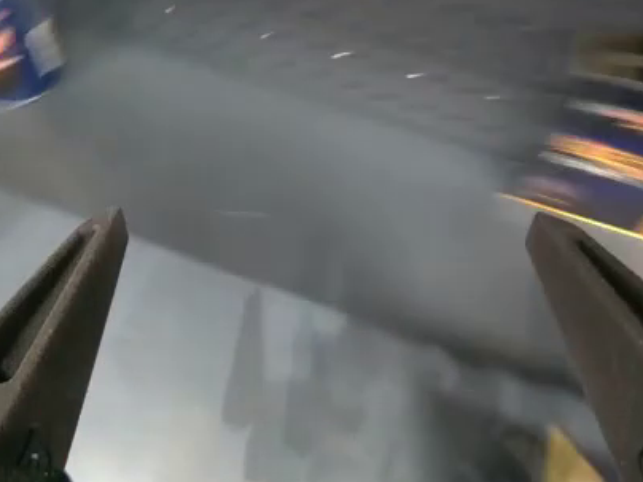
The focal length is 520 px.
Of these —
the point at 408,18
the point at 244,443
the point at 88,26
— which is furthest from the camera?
the point at 88,26

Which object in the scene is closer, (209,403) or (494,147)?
(209,403)

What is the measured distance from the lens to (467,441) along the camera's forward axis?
27.5 cm

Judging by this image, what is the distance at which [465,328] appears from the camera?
12.12 inches

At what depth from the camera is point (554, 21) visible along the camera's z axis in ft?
0.98

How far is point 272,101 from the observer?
0.38m

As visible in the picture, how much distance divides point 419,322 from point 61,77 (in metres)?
0.31

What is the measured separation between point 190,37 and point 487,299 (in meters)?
0.28

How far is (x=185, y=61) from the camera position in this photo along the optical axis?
389 millimetres

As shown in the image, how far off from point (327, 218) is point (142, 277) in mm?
120

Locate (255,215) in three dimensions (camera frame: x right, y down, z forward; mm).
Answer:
(-43, -16, 332)

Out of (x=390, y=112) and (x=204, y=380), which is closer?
(x=204, y=380)

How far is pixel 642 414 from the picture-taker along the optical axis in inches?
3.38

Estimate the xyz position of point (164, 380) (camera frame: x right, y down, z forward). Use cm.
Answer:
(-8.4, 7.5, 27.3)

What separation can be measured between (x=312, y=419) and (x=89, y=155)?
0.23 meters

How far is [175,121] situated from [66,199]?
0.301ft

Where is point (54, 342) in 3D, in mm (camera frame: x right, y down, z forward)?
(-43, 17, 82)

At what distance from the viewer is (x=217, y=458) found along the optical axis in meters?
0.26

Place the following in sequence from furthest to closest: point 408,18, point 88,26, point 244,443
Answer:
point 88,26
point 408,18
point 244,443

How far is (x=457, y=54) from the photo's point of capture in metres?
0.33

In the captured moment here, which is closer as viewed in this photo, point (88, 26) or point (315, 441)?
point (315, 441)

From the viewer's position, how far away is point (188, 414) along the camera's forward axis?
0.873 feet

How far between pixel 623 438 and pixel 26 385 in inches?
3.81
